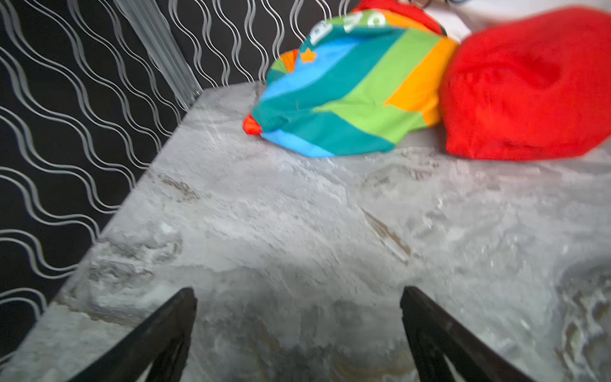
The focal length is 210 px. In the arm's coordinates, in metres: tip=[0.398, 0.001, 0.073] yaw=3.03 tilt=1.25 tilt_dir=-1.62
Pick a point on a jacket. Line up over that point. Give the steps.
Jacket: pixel (347, 95)
Going straight down, the gripper lands at: (317, 334)
Gap right in the image ≈ 0.053 m
Gap up in the image ≈ 0.192 m
Image right, in the arm's axes = (cos(yaw), sin(yaw)) = (cos(3.03), sin(3.03)) = (-0.994, 0.111)
Image up, in the arm's axes = (-sin(yaw), cos(yaw)) = (-0.111, -0.994)
Move = gap right × image right + gap up × image up = 0.053 × (-0.994, 0.111) + 0.192 × (-0.111, -0.994) = (-0.074, -0.185) m
New position = tip + move = (0.398, 0.001) + (-0.074, -0.185) = (0.324, -0.184) m
Distance to move = √((-0.074)² + (-0.185)²) = 0.199 m
Lined up before the move (within 0.02 m)? 0.199 ≥ 0.02, so no
